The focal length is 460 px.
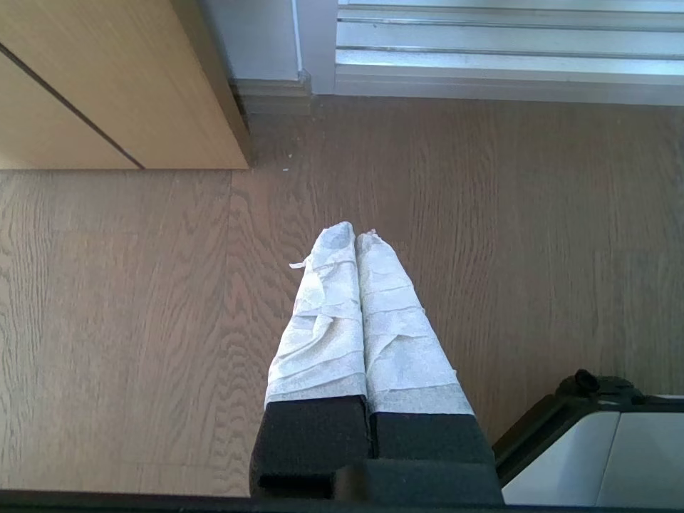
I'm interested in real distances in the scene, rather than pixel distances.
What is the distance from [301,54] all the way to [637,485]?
1.913 feet

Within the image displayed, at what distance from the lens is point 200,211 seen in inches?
26.49

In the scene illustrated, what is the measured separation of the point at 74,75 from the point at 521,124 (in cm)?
60.5

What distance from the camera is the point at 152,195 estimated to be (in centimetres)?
67.0

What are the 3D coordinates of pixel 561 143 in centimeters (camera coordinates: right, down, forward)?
(32.8, -16.9, 72.8)

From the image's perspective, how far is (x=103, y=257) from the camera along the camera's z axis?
64.9 centimetres

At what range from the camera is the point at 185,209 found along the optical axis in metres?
0.67

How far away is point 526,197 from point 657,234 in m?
0.20

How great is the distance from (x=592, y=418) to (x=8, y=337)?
72.2cm

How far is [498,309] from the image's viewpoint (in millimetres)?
683

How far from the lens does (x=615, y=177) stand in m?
0.72

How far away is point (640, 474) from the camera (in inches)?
16.54

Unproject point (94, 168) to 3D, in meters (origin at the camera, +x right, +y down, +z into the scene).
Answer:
(-0.356, -0.127, 0.646)

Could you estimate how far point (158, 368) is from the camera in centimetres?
63.1

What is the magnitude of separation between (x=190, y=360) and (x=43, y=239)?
281 millimetres

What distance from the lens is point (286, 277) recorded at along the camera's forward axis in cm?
66.9

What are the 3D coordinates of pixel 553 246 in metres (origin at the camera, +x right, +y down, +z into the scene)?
(0.306, -0.014, 0.702)

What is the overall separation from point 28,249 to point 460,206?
63.4cm
